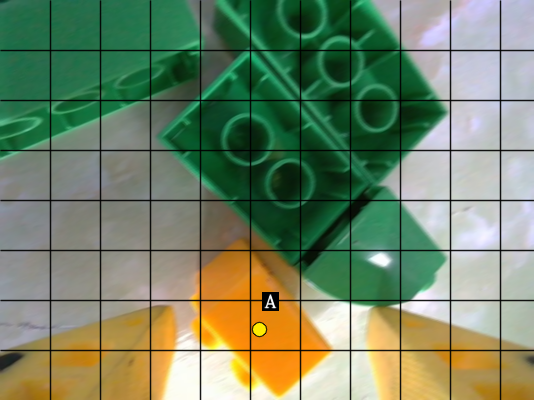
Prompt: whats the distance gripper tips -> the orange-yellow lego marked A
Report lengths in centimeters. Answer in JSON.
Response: {"estimate_cm": 1.7}

